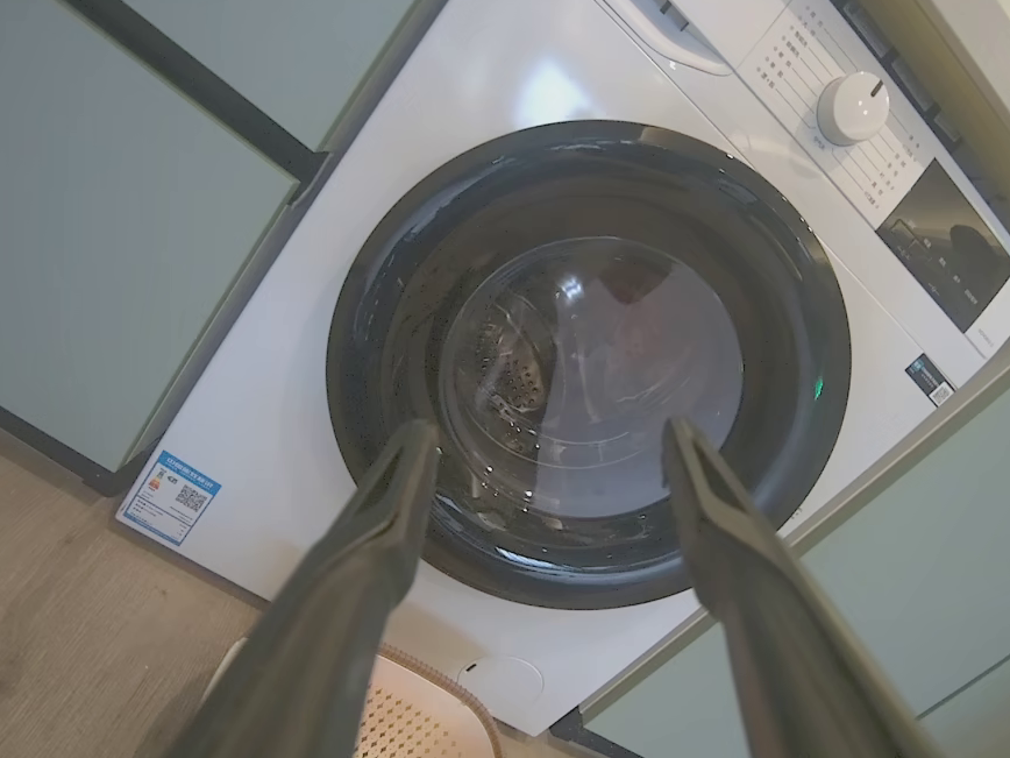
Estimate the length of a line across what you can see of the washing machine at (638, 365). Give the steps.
Actual span: about 59.1 cm
Endpoints: (340, 163), (831, 496)
Span in pixels = sqrt((831 - 340)^2 + (496 - 163)^2) = 593 px
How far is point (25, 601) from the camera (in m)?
0.53
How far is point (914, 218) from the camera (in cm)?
50.9
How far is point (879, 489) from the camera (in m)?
0.64
